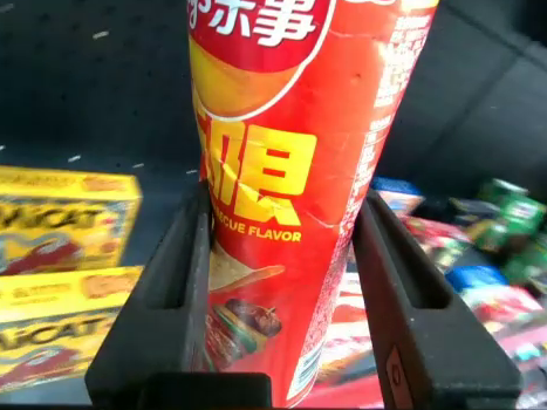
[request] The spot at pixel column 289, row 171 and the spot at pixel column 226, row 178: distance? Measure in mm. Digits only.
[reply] 16
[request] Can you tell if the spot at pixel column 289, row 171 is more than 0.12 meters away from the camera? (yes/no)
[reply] no
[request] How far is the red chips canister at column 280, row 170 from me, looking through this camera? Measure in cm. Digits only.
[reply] 8.8
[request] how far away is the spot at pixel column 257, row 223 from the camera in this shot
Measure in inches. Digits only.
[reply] 3.8
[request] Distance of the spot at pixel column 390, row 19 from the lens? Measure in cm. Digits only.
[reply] 7.3
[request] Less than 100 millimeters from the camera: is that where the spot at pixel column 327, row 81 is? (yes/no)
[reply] yes
